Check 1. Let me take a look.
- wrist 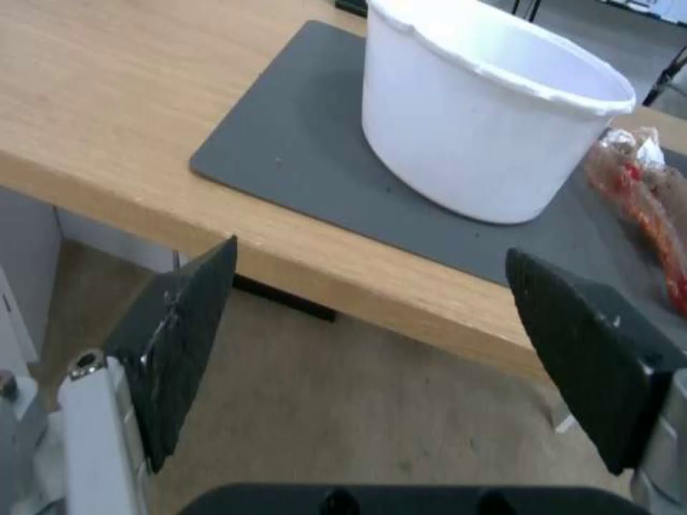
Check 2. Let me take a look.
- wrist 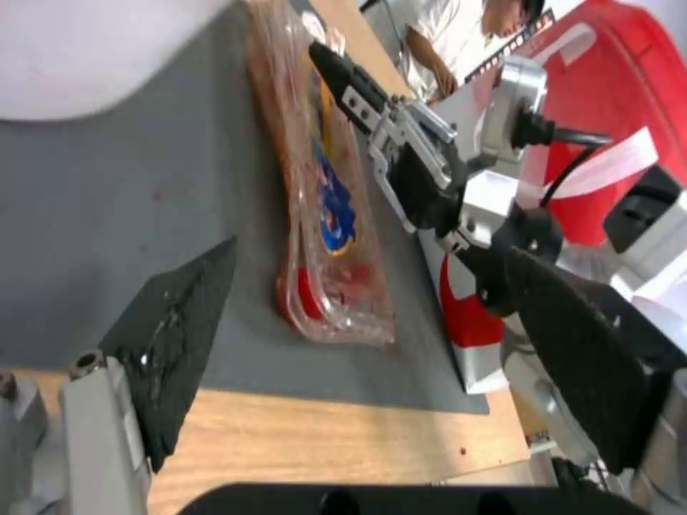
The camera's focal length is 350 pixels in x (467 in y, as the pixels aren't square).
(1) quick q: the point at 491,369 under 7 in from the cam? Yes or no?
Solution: no
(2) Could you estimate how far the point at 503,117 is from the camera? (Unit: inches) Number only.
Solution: 7.2
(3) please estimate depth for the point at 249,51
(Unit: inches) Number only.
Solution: 10.4
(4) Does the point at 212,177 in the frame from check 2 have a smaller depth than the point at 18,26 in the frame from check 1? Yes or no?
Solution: yes
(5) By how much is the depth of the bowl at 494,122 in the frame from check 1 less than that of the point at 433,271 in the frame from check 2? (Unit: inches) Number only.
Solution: 7.6
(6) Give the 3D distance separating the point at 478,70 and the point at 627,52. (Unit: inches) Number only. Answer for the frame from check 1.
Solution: 134.4
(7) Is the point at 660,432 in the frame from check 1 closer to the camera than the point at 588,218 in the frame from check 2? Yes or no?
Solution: yes
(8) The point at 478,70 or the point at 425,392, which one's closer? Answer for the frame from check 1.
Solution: point at 478,70
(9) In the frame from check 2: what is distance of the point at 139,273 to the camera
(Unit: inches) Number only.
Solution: 5.6
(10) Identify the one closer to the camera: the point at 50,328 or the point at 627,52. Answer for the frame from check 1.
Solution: point at 50,328
